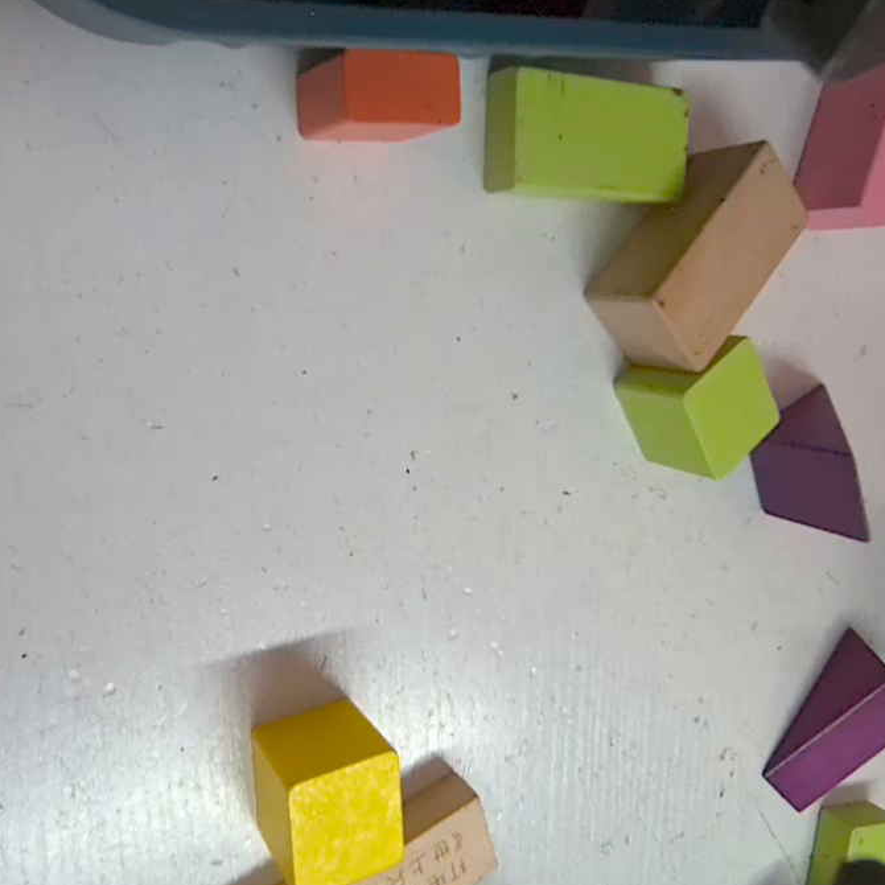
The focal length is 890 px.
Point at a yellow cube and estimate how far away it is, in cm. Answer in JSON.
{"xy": [328, 795], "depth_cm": 21.1}
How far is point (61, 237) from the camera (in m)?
0.20
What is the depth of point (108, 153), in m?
0.20
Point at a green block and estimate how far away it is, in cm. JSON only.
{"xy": [584, 135], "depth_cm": 23.7}
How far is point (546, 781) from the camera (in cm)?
27.9
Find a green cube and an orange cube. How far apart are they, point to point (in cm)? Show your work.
Green cube: pixel (699, 404), depth ≈ 24.9 cm
Orange cube: pixel (374, 93), depth ≈ 19.4 cm
Offset across the image ≈ 11.0 cm
Depth offset = 24.9 − 19.4 = 5.5 cm
Distance = √(offset across the image² + depth offset²) = √(11.0² + 5.5²) = 12.3 cm
